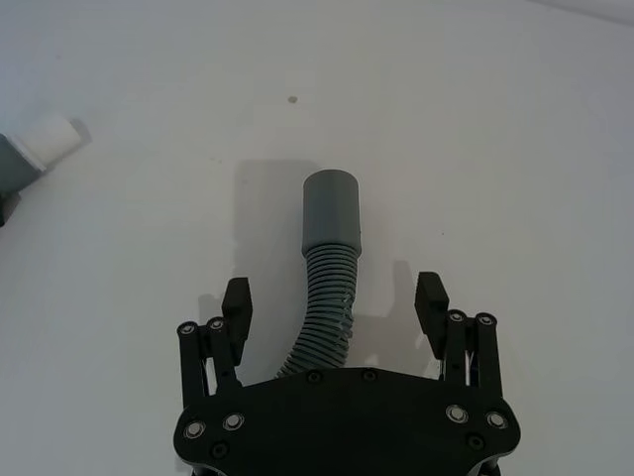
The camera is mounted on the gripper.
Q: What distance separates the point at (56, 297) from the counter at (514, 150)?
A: 23.4 cm.
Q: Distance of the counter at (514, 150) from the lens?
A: 20.4 cm.
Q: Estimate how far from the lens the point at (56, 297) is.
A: 17.2 cm.
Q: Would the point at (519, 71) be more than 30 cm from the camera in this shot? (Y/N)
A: N.
